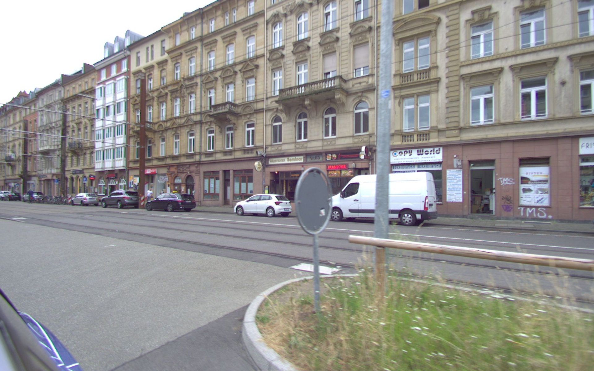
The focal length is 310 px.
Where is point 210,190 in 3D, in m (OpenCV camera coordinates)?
(-7.84, 0.58, 29.43)

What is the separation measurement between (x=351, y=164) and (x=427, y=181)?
7563mm

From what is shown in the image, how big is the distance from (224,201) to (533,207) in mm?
22475

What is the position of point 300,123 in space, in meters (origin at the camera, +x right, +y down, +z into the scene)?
(0.61, -4.62, 24.22)

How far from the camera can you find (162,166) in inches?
1323

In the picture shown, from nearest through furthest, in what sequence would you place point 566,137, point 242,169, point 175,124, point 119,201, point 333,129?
point 566,137 → point 333,129 → point 242,169 → point 119,201 → point 175,124

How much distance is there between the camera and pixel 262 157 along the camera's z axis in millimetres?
25422

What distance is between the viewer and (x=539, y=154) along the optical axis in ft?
50.1

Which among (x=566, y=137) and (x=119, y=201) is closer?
(x=566, y=137)

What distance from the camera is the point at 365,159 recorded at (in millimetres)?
20471

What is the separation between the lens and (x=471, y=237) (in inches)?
386

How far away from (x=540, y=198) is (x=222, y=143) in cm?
2326

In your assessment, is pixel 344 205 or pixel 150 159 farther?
pixel 150 159

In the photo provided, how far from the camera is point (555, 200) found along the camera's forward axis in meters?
14.9

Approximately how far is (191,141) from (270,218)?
58.4ft

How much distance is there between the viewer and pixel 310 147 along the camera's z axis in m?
23.0

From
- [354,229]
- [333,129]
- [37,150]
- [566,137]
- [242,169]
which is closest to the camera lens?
[354,229]

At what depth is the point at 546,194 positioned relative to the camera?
50.1 feet

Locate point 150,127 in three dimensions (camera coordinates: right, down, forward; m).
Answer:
(-15.91, -6.25, 34.60)

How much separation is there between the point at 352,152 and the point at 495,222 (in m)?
9.23

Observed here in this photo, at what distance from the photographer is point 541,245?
8.40m

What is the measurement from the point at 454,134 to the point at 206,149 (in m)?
21.5

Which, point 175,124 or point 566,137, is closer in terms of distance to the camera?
point 566,137
